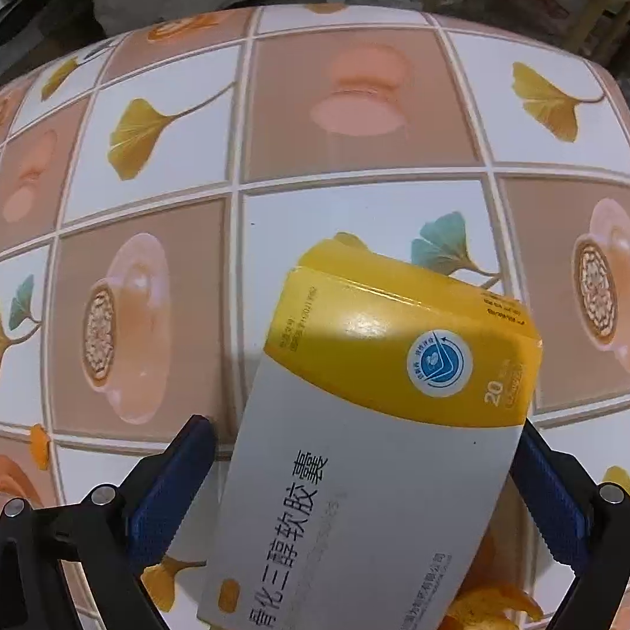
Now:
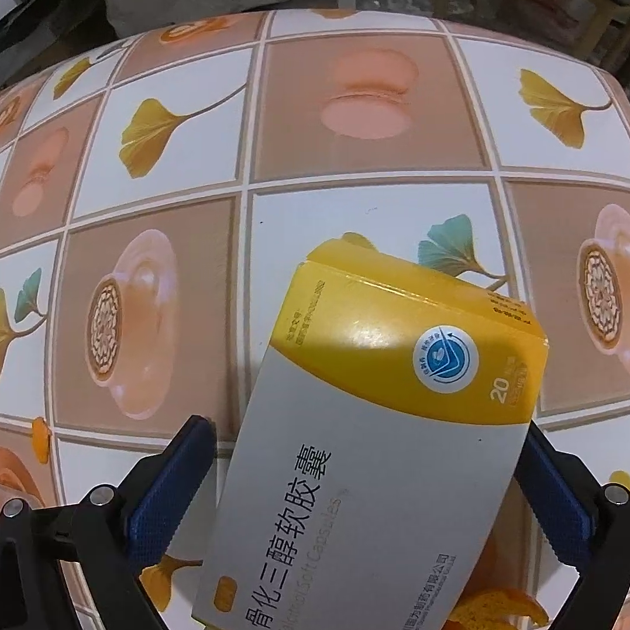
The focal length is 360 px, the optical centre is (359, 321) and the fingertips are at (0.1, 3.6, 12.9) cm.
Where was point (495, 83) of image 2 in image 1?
[487, 77]
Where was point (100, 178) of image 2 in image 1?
[89, 181]
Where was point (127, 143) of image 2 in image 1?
[115, 145]
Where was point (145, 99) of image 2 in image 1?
[133, 99]
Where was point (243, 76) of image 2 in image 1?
[231, 74]
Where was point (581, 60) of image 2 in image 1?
[574, 53]
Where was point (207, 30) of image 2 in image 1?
[195, 28]
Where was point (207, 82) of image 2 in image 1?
[195, 80]
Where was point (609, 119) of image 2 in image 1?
[602, 112]
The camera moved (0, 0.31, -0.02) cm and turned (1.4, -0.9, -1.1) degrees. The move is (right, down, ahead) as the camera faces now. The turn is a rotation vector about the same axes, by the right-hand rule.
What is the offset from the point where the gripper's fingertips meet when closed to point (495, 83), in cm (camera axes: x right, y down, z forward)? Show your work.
Same point in image 1: (487, 77)
Lens distortion: too large to triangulate
Depth ≈ 13.9 cm
Right of the camera ≈ 6.7 cm
Down from the camera ≈ -11.7 cm
Offset = (right, down, depth) − fingertips = (6.7, -11.7, 13.9) − (0.1, 3.6, 12.9) = (6.6, -15.3, 1.0) cm
Between the fingers? no
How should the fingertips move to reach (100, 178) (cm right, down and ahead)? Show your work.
Same point in image 1: (89, 181)
Lens distortion: too large to triangulate
Depth ≈ 13.5 cm
Right of the camera ≈ -13.0 cm
Down from the camera ≈ -7.2 cm
Offset = (right, down, depth) − fingertips = (-13.0, -7.2, 13.5) − (0.1, 3.6, 12.9) = (-13.1, -10.8, 0.6) cm
Between the fingers? no
